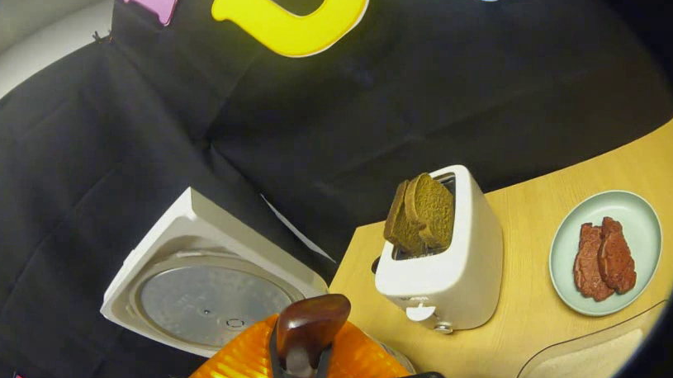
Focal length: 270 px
Find a white toaster. Give the pixel, then the depth in cm. Answer: column 451, row 262, 25 centimetres
Depth estimate for the spot at column 337, row 112, please. I need it in cm. Roughly is fine. Answer: 47
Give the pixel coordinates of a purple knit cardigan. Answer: not in frame
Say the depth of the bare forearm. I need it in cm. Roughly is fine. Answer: can't see any bare forearm
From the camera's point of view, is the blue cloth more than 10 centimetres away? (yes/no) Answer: no blue cloth visible
